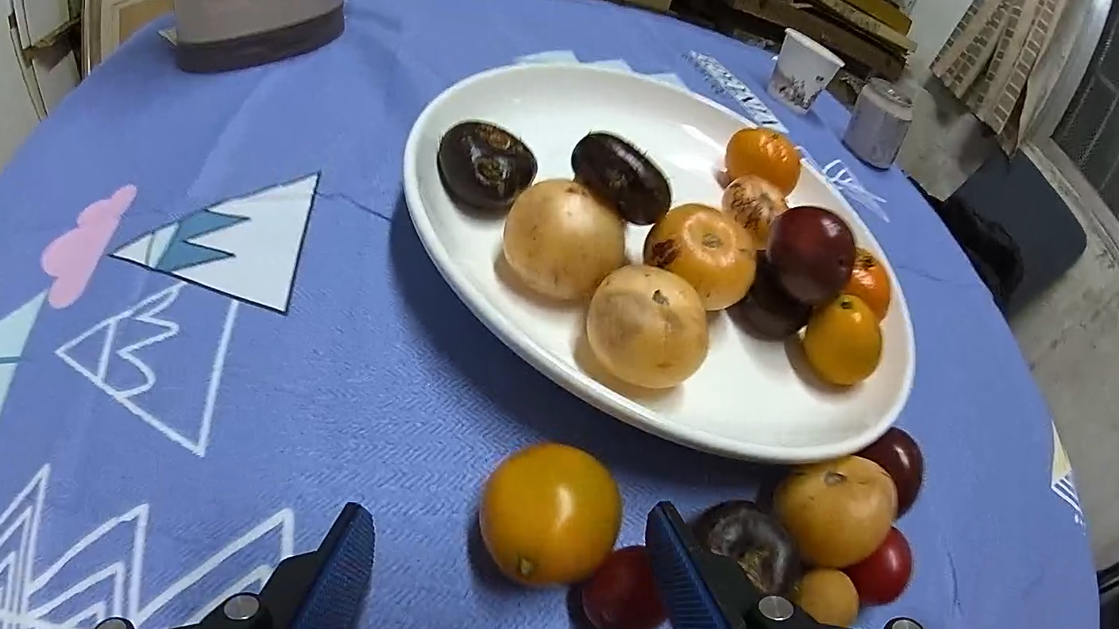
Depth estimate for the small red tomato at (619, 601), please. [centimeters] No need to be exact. 12 cm
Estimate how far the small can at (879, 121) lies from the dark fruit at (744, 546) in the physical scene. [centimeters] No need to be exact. 49 cm
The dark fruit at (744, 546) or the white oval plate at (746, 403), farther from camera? the white oval plate
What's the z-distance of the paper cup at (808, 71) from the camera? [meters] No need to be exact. 0.36 m
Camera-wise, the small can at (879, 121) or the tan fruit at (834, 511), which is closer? the tan fruit
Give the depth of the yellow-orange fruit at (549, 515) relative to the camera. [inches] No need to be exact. 5 in
